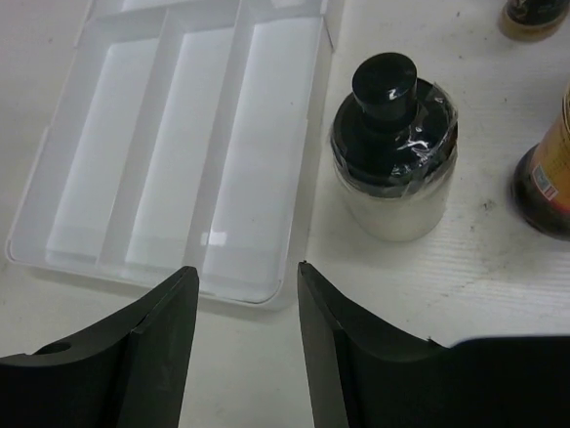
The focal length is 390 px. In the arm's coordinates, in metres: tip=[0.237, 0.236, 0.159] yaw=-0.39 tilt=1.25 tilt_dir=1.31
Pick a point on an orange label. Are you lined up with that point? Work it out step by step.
Orange label: pixel (551, 156)
Going straight down, the gripper lands at: (326, 314)
Offset right in the image ≈ 0.132 m
Offset up in the image ≈ 0.060 m
Image right, in the arm's axes = (cos(yaw), sin(yaw)) = (cos(-0.39), sin(-0.39)) = (0.925, -0.380)
Image up, in the arm's axes = (-sin(yaw), cos(yaw)) = (0.380, 0.925)
Move = offset right * image right + offset up * image up = 0.132 * (0.925, -0.380) + 0.060 * (0.380, 0.925) = (0.145, 0.005) m
Goal = tip + move = (0.237, 0.236) + (0.145, 0.005) = (0.382, 0.241) m
Distance to move = sqrt(0.145^2 + 0.005^2) = 0.145 m
Lined up (within 0.02 m)? 0.145 >= 0.02, so no
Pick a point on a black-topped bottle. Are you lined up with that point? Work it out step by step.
Black-topped bottle: pixel (395, 125)
Going straight down, the gripper lands at: (326, 314)
Offset right in the image ≈ 0.063 m
Offset up in the image ≈ 0.060 m
Image right, in the arm's axes = (cos(yaw), sin(yaw)) = (cos(-0.39), sin(-0.39)) = (0.925, -0.380)
Image up, in the arm's axes = (-sin(yaw), cos(yaw)) = (0.380, 0.925)
Move = offset right * image right + offset up * image up = 0.063 * (0.925, -0.380) + 0.060 * (0.380, 0.925) = (0.081, 0.032) m
Goal = tip + move = (0.237, 0.236) + (0.081, 0.032) = (0.318, 0.268) m
Distance to move = sqrt(0.081^2 + 0.032^2) = 0.087 m
Lined up (within 0.02 m)? 0.087 >= 0.02, so no
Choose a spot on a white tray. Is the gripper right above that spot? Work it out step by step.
White tray: pixel (181, 145)
Going straight down, the gripper lands at: (326, 314)
Offset right in the image ≈ -0.122 m
Offset up in the image ≈ 0.161 m
Image right, in the arm's axes = (cos(yaw), sin(yaw)) = (cos(-0.39), sin(-0.39)) = (0.925, -0.380)
Image up, in the arm's axes = (-sin(yaw), cos(yaw)) = (0.380, 0.925)
Move = offset right * image right + offset up * image up = -0.122 * (0.925, -0.380) + 0.161 * (0.380, 0.925) = (-0.052, 0.195) m
Goal = tip + move = (0.237, 0.236) + (-0.052, 0.195) = (0.185, 0.431) m
Distance to move = sqrt((-0.052)^2 + 0.195^2) = 0.202 m
Lined up (within 0.02 m)? 0.202 >= 0.02, so no
